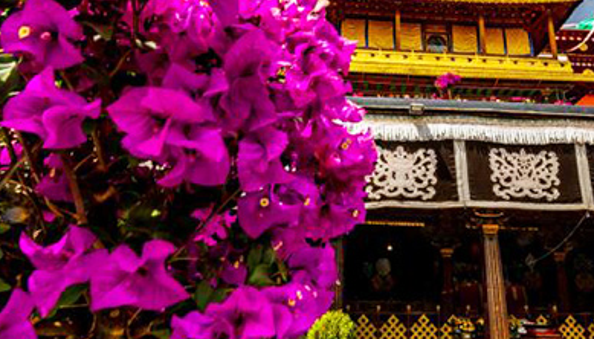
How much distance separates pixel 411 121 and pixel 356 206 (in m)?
7.47

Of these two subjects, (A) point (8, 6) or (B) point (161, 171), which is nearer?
(A) point (8, 6)

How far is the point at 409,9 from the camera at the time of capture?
1620 centimetres

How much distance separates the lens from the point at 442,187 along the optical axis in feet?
26.7

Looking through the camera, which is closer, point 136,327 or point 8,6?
point 8,6

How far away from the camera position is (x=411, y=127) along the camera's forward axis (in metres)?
8.38

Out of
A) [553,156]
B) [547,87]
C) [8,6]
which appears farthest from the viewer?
[547,87]

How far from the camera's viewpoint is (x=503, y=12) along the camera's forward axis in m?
15.7

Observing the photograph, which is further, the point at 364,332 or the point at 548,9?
the point at 548,9

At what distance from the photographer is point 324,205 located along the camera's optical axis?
1267 millimetres

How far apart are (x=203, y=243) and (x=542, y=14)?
18.3m

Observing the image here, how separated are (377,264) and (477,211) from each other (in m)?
6.21

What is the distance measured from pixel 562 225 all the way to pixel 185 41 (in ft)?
40.6

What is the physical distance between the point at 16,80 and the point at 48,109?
0.45 ft

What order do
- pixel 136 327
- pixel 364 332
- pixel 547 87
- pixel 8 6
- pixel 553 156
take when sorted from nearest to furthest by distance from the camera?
pixel 8 6 → pixel 136 327 → pixel 553 156 → pixel 364 332 → pixel 547 87

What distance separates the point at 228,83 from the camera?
0.87 meters

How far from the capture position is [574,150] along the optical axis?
8.04m

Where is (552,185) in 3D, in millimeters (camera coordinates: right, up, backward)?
(4813, -328, -7940)

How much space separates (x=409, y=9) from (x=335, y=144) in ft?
54.5

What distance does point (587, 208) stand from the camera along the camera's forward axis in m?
7.79

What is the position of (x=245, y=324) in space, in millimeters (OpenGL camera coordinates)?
(-80, -266, -852)

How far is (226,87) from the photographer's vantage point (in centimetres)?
81

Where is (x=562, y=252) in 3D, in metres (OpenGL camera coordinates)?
(8.04, -2.57, -12.81)
